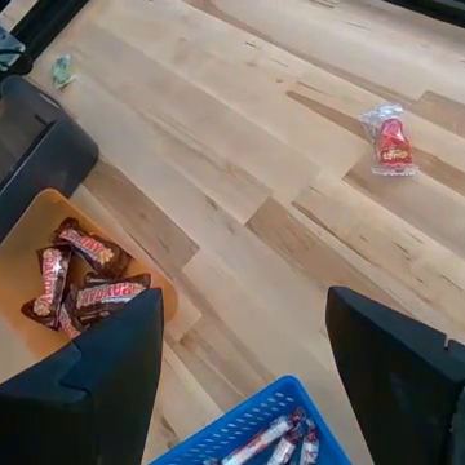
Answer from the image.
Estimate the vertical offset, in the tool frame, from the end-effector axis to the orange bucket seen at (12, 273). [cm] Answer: For the arm to point straight at the orange bucket seen at (12, 273), its up/down shift in the gripper's frame is 13.9 centimetres down.
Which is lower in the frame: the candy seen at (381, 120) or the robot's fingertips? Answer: In the frame, the robot's fingertips appear lower than the candy seen at (381, 120).
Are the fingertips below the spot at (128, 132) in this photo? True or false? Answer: True.
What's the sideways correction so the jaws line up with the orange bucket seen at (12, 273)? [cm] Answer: For the orange bucket seen at (12, 273): 22.5 centimetres to the left.
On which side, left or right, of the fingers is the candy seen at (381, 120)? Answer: Should be right.
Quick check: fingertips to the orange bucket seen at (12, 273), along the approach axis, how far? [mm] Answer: Still 304 millimetres.
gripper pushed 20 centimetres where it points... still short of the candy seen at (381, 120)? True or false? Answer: true
